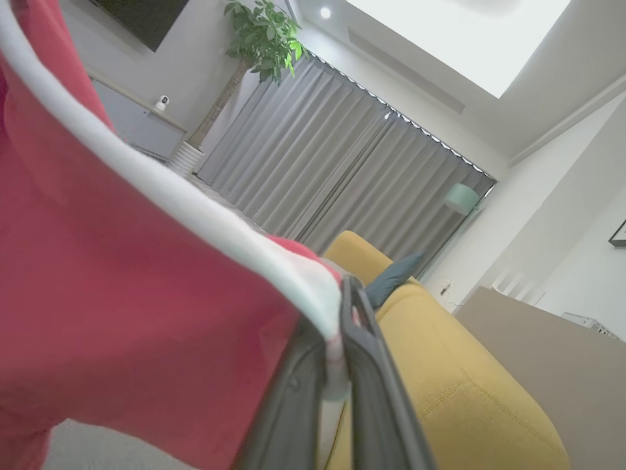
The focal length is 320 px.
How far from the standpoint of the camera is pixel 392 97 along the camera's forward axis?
12.614ft

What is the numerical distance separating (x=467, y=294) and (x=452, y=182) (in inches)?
88.90

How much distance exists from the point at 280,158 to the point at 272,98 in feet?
2.490

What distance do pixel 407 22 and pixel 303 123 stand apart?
1595 millimetres

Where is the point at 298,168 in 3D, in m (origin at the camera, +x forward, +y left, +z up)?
(4.063, 0.167, 0.809)

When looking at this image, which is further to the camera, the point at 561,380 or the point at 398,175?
the point at 398,175

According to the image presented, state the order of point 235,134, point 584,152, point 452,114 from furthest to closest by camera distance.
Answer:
point 235,134 > point 452,114 > point 584,152

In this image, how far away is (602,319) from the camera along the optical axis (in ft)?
3.537

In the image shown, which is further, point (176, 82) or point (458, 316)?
point (176, 82)

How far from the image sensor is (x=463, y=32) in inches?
99.43

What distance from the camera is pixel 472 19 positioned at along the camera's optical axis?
2.364 meters

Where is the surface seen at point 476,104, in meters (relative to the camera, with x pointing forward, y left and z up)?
(3.165, -1.620, 1.292)

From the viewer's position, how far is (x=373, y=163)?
12.704 ft

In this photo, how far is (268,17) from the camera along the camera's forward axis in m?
3.269

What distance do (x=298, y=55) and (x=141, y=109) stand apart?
1783 mm

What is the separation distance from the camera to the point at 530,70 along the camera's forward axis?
93.08 inches

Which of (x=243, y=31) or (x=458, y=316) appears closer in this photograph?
(x=458, y=316)

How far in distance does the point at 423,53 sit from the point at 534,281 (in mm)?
2473

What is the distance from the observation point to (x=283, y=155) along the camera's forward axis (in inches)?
162.02

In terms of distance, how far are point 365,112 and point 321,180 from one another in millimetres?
957

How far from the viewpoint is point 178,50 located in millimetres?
2965

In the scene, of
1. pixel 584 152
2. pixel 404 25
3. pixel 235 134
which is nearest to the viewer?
pixel 584 152

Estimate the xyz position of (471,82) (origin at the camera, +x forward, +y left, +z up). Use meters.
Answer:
(2.972, -1.461, 1.407)
